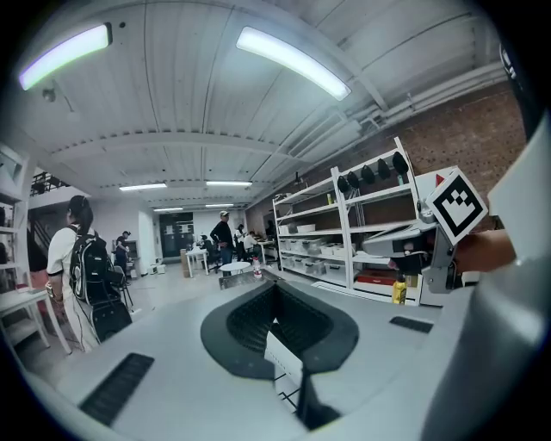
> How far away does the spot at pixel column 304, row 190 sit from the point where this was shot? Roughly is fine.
248 centimeters
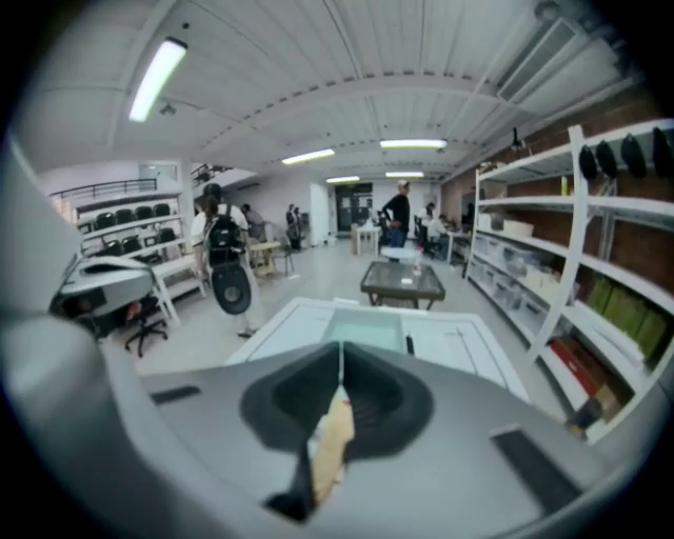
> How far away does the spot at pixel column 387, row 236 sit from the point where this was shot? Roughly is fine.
430 centimeters
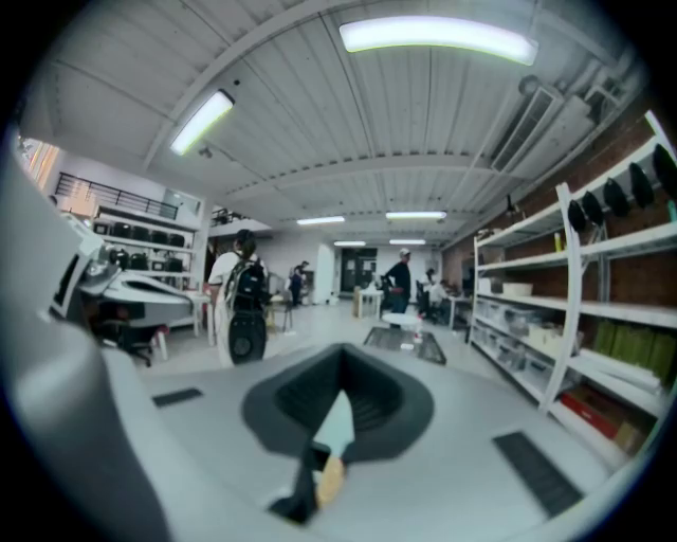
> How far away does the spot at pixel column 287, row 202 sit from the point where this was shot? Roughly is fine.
366 centimeters
